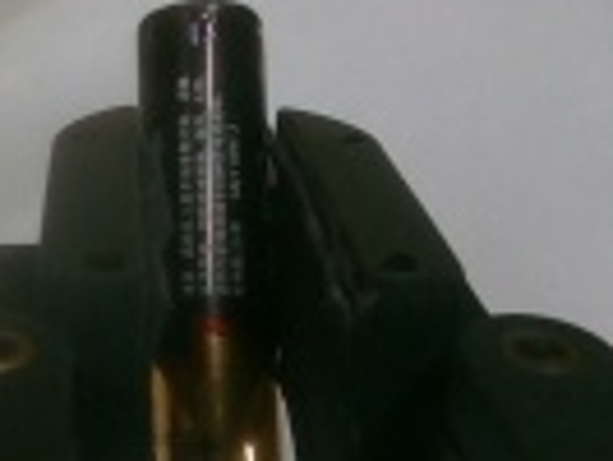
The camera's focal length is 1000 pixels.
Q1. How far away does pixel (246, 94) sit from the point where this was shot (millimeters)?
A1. 94 millimeters.

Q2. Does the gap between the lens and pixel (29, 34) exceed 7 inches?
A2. Yes.

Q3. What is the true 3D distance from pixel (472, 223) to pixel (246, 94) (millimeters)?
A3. 171 millimeters.

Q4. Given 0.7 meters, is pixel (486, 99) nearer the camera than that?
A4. Yes.

